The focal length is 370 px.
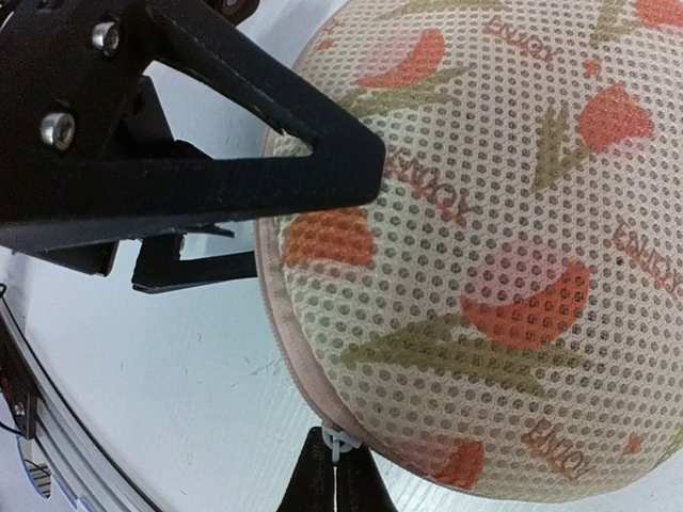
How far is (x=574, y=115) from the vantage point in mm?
68

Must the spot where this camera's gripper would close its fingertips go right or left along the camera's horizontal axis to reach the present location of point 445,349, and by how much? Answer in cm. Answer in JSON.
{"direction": "right", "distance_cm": 2.1}

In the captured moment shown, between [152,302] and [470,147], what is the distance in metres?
0.20

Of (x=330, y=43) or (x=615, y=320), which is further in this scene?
(x=330, y=43)

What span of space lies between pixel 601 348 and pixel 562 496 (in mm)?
37

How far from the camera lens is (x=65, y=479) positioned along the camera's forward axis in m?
0.22

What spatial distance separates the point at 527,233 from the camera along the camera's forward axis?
67 millimetres

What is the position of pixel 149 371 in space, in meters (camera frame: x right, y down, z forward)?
(-0.114, 0.071, 0.199)

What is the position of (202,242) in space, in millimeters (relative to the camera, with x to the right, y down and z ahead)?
(-72, -8, 191)

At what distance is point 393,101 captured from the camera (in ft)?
0.27

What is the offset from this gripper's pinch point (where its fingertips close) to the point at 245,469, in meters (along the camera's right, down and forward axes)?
(-0.047, 0.060, 0.072)

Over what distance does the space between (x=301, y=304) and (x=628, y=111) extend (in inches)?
3.53

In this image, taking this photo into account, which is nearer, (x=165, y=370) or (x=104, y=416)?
(x=165, y=370)

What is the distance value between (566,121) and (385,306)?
2.33 inches

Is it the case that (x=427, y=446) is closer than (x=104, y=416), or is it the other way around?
(x=427, y=446)

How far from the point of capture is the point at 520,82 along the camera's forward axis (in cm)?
7.3

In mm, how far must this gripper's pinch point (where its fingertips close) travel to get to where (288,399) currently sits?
72

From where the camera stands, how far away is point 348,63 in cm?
9.2

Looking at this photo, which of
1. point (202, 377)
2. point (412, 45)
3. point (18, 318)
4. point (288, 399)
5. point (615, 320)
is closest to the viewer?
point (615, 320)

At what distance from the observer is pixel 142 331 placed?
20.5 cm

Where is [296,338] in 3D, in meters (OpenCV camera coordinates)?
(-0.008, 0.017, 0.077)

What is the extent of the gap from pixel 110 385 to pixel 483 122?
268 mm

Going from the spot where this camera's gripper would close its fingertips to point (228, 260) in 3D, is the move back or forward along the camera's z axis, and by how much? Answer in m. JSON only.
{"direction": "forward", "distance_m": 0.047}

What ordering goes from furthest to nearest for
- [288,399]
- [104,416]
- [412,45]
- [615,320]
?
1. [104,416]
2. [288,399]
3. [412,45]
4. [615,320]

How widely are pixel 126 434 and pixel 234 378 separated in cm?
11.6

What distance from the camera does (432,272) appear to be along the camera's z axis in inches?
2.80

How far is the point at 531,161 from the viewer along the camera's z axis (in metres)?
0.07
